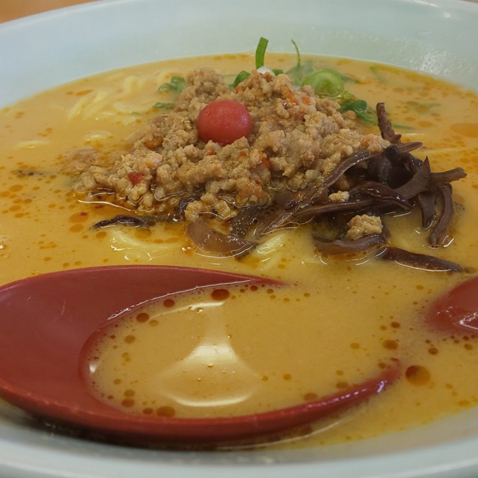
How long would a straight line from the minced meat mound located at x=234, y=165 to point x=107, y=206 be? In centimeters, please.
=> 4.1
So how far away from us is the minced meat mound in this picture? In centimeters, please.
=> 21.5
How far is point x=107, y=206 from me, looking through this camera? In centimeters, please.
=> 22.1
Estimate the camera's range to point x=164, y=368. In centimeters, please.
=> 17.2
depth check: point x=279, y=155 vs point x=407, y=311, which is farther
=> point x=279, y=155
